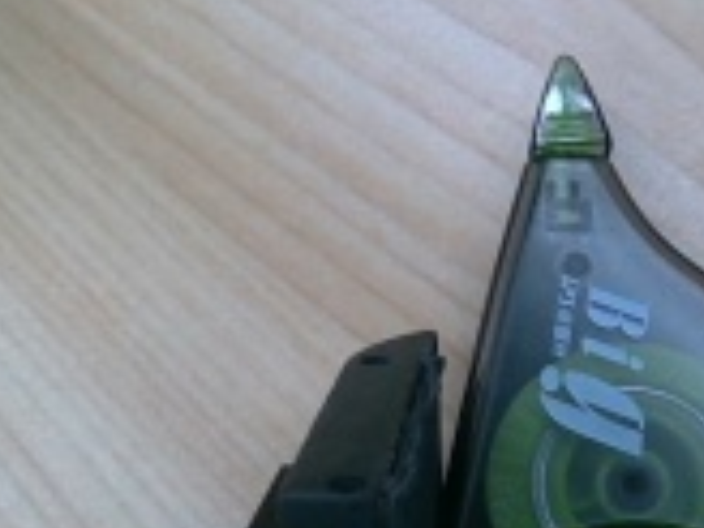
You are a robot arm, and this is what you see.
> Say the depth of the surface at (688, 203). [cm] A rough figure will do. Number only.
12
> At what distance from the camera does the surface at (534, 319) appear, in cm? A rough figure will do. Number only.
9
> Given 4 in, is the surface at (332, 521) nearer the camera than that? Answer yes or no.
Yes
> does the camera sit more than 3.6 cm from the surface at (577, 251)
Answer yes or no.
Yes
